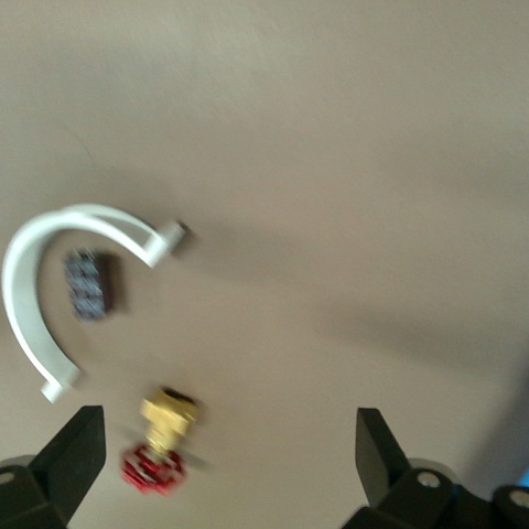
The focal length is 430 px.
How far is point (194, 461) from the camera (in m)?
0.365
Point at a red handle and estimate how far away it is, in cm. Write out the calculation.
Location: (154, 471)
Opposite edges: (122, 463), (182, 478)
Span in pixels = sqrt((182 - 122)**2 + (478 - 463)**2) = 62 px
Physical span ~ 4.9 cm
Distance = focal length * physical span / span in pixels = 430 * 4.9 / 62 = 34.0 cm
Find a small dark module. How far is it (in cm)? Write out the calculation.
Location: (85, 283)
Opposite edges: (87, 252), (90, 320)
Span in pixels = sqrt((90 - 87)**2 + (320 - 252)**2) = 68 px
Physical span ~ 4.9 cm
Distance = focal length * physical span / span in pixels = 430 * 4.9 / 68 = 31.0 cm
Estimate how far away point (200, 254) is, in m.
0.295
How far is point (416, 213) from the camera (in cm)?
24.4
